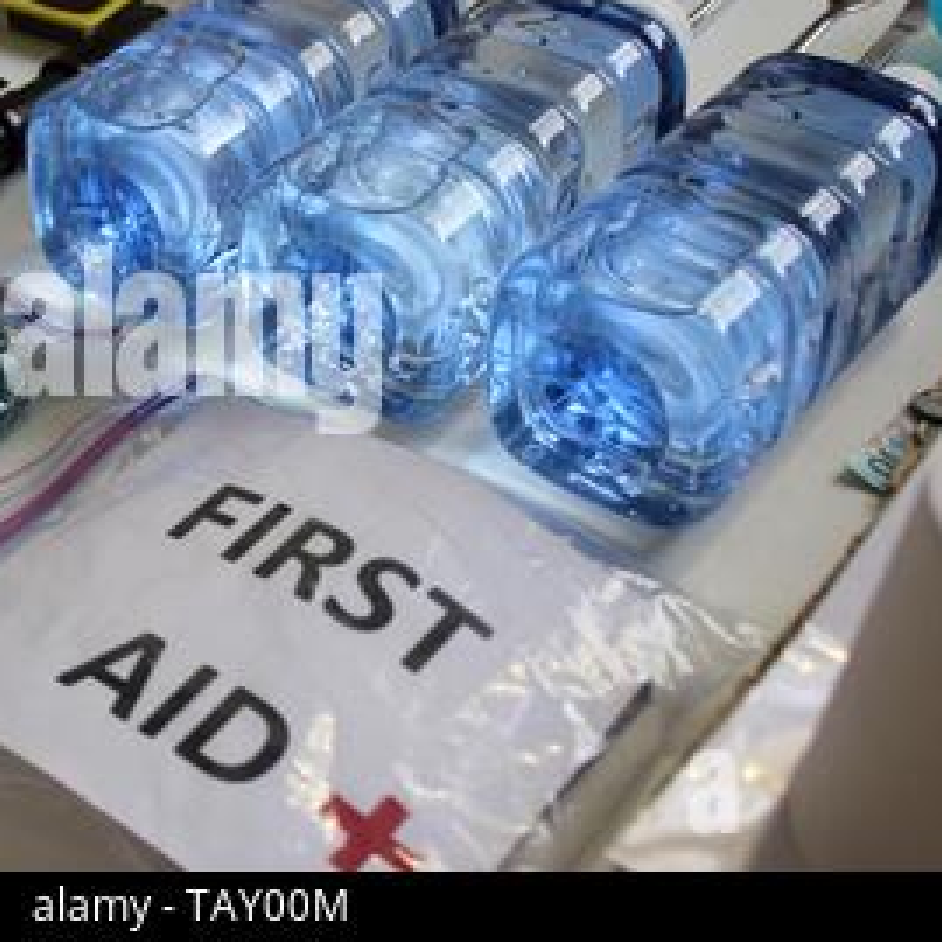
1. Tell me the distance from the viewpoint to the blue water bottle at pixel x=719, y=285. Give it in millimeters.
847 millimetres
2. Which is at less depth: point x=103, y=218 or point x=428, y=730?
point x=428, y=730
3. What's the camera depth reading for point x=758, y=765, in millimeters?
775 millimetres
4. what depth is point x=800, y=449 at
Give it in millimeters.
895 millimetres
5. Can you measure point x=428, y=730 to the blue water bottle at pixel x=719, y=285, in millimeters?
184 millimetres
